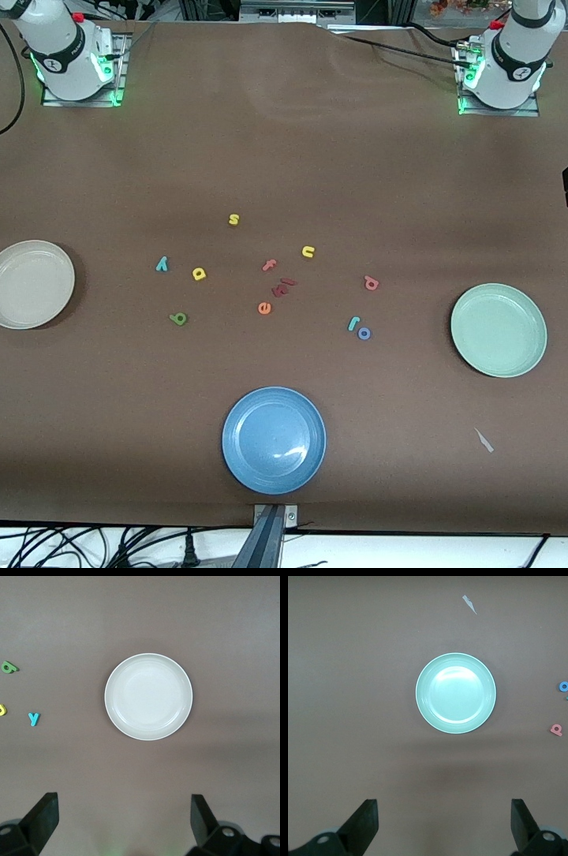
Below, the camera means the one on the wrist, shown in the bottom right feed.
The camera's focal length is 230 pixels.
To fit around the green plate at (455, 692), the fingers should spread 197 mm.
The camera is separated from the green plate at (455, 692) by 573 mm.
